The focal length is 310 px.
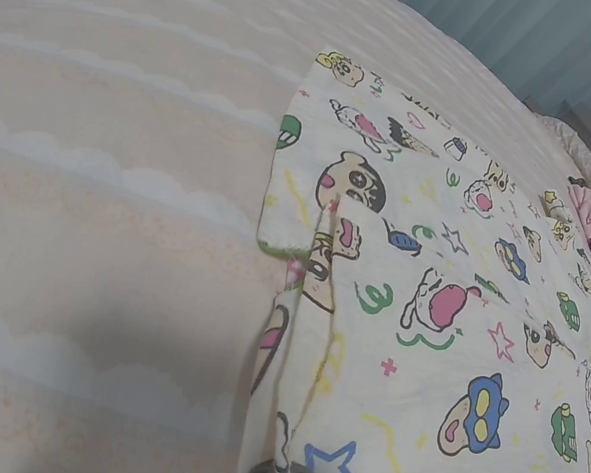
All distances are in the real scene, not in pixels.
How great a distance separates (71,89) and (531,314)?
0.345m

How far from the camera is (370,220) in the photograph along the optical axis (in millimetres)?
146

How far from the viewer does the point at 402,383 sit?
0.108m

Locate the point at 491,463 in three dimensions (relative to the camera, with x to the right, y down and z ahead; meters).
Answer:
(0.098, 0.103, 0.108)

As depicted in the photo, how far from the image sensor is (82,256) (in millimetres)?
92

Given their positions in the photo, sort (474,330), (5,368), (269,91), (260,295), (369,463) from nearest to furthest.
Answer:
(5,368) < (369,463) < (260,295) < (474,330) < (269,91)

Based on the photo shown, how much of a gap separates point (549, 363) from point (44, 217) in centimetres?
28.5

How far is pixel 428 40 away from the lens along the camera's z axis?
66.9cm

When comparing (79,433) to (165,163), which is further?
(165,163)

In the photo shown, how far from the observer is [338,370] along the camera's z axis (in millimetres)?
98

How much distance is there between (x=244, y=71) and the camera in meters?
0.206

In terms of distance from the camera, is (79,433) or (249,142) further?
(249,142)

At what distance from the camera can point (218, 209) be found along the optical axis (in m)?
0.129

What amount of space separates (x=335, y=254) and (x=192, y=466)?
0.304ft

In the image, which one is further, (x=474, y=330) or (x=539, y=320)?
(x=539, y=320)

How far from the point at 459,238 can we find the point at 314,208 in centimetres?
12.4

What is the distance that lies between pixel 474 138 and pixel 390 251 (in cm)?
33.2

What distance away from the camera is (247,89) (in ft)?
0.638

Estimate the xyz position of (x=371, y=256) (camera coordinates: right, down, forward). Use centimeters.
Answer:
(3.3, 0.8, 13.3)

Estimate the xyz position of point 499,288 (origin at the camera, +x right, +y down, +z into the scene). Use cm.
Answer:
(15.0, 3.2, 20.3)

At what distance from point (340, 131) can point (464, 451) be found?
0.192 meters

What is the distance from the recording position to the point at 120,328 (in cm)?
8.5

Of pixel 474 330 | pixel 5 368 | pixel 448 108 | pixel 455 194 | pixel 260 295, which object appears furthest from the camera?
pixel 448 108
